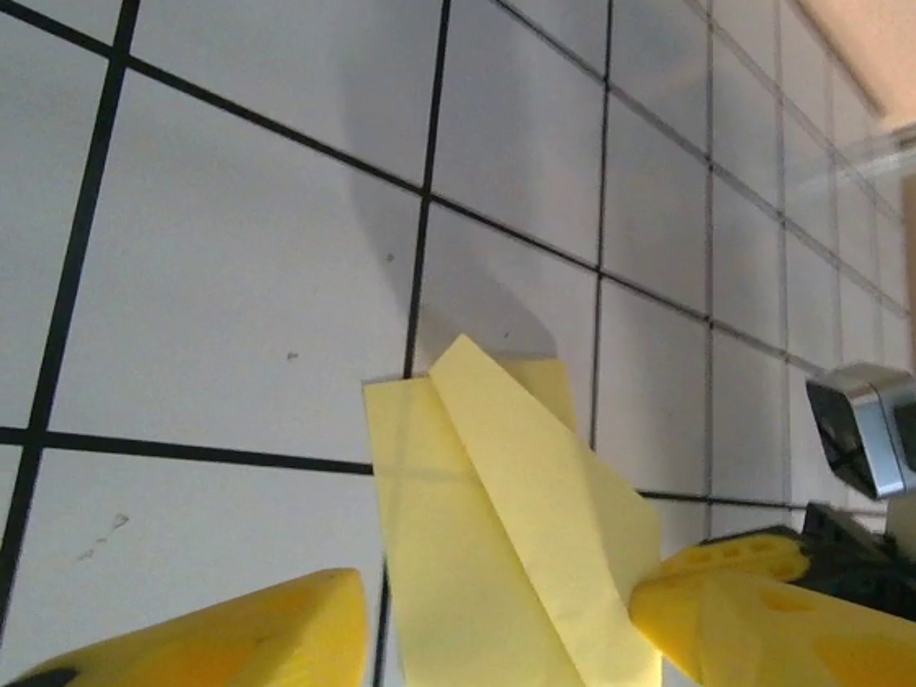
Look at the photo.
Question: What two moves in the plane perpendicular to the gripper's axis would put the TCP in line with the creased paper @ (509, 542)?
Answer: Go 0.006 metres left and 0.093 metres down.

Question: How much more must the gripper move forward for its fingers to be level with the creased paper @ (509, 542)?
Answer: Something like 0.116 metres.

